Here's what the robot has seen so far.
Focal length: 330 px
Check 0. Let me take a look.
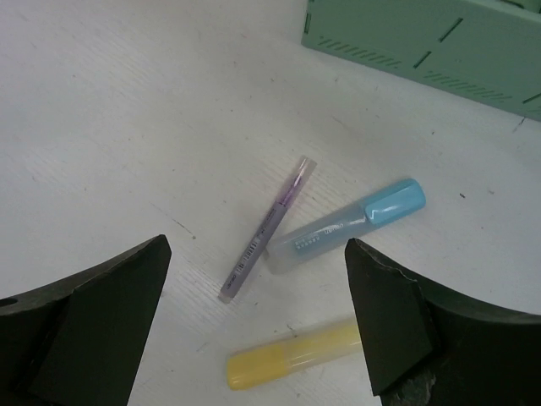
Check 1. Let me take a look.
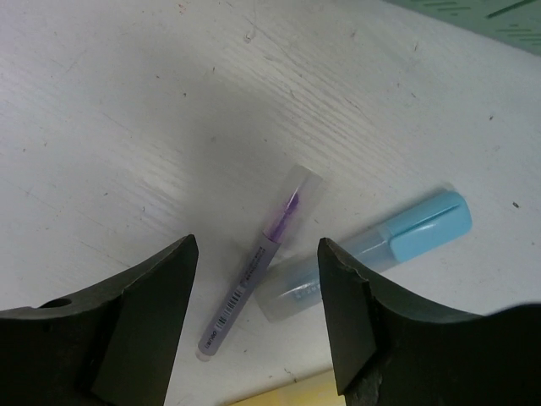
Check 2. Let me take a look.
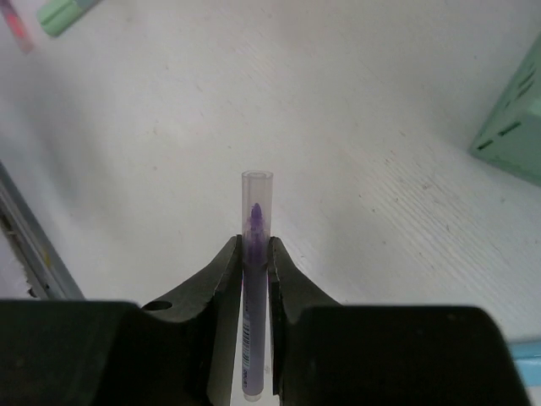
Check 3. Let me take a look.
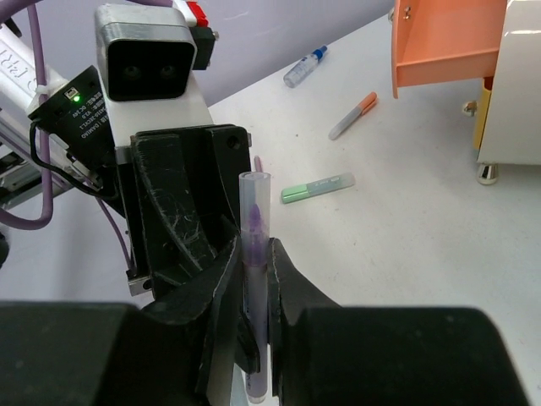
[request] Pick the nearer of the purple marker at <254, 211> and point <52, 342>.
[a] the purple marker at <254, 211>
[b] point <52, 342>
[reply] b
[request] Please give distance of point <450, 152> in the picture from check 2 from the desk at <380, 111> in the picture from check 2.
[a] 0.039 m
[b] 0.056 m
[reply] b
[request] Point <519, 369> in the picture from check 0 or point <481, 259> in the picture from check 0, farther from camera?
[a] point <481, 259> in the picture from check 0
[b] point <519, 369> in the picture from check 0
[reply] a
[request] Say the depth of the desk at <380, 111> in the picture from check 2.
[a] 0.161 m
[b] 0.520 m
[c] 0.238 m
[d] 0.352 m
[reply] c
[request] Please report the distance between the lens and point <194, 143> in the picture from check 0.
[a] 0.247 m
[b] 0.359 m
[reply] a
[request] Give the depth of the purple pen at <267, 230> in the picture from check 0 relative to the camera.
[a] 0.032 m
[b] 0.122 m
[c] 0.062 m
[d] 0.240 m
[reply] d
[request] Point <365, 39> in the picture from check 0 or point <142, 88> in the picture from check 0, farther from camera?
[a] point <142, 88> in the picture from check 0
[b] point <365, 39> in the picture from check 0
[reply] a
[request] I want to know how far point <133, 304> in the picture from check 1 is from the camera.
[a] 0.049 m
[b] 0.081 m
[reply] b
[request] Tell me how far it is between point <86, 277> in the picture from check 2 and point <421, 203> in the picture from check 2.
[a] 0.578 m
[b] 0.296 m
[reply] b
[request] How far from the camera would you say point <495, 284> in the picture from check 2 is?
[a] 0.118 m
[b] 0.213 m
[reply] b
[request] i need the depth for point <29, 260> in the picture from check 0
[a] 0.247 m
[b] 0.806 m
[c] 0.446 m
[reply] a
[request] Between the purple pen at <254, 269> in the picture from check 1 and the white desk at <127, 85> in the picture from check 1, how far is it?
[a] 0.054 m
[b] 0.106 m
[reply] b
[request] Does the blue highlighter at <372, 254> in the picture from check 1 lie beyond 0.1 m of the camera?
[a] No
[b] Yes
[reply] b
